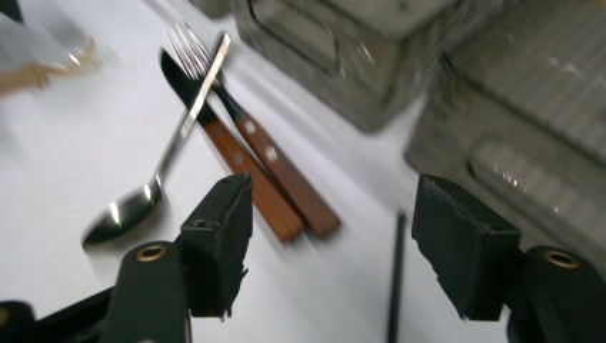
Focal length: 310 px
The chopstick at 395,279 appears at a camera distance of 0.162 m.
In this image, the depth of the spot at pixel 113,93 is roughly 0.240 m.
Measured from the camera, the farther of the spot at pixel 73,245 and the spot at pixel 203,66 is the spot at pixel 203,66.
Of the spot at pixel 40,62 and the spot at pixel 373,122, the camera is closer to the spot at pixel 373,122.
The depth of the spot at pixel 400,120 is 0.211 m.
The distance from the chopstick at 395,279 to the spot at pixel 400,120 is 0.105 m.
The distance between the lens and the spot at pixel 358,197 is 0.186 m.
